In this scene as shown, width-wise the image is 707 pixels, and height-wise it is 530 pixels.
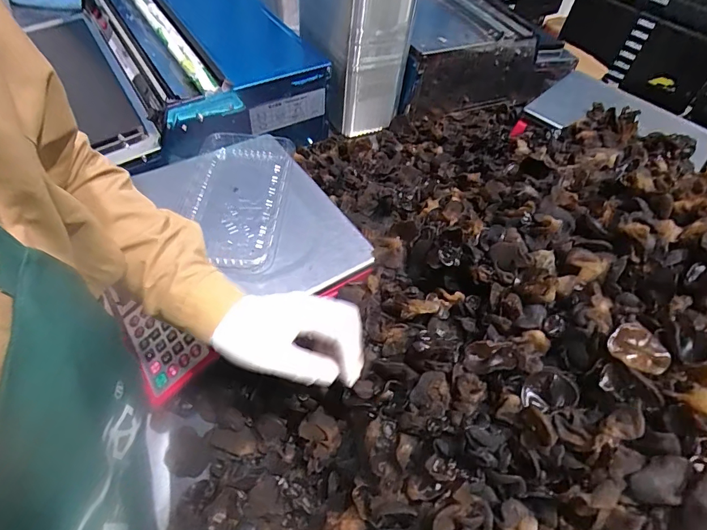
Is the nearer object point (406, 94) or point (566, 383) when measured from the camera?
point (566, 383)

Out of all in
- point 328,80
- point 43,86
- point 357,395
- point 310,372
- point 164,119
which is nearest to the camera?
point 43,86

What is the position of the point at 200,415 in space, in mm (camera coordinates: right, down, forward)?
(-180, 177, 506)

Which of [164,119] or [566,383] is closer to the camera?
[566,383]

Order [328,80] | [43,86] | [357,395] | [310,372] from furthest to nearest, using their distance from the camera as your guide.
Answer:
1. [328,80]
2. [357,395]
3. [310,372]
4. [43,86]

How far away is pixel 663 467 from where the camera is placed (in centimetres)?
31.1

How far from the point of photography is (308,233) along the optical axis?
0.554 meters

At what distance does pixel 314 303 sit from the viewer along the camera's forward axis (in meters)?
0.375

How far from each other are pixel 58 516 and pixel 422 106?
851mm

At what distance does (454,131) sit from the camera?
2.824 ft

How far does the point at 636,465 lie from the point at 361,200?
17.14 inches

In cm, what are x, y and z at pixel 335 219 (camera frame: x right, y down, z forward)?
(-2.4, -6.0, 57.1)

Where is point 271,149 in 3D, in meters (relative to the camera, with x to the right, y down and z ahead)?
(-0.124, -0.173, 0.644)

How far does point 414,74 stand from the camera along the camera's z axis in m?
0.789

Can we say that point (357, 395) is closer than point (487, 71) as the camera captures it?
Yes

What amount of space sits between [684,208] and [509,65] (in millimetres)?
564

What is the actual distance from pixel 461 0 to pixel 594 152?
523 mm

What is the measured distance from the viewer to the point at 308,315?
369 millimetres

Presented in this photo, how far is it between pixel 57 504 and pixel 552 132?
792 mm

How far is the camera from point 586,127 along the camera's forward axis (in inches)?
30.03

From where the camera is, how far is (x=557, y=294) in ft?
1.402

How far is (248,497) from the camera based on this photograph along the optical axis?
0.426 m

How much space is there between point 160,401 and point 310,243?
0.826 ft
